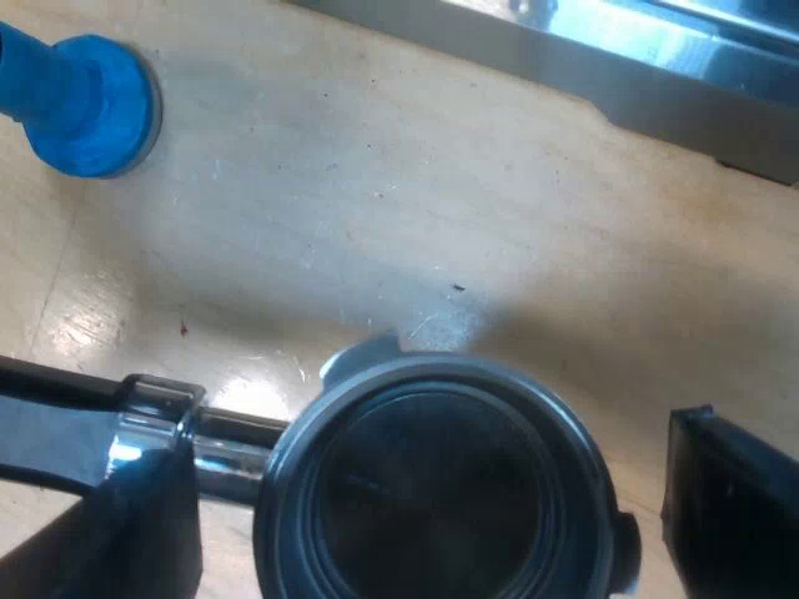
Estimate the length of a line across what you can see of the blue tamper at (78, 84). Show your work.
Actual size ≈ 5.0 cm
Edges: (67, 174), (85, 34)
Size in pixels = √((85 - 67)² + (174 - 34)²) = 141 px
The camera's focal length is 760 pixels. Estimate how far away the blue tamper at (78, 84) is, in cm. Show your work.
Distance from the camera = focal length · actual size / size in pixels = 760 · 5.0 / 141 = 27.0 cm
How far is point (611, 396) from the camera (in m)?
0.25
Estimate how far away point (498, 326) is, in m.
0.26
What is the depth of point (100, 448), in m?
0.14
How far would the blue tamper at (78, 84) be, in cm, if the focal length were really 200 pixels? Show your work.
Distance from the camera = focal length · actual size / size in pixels = 200 · 5.0 / 141 = 7.1 cm
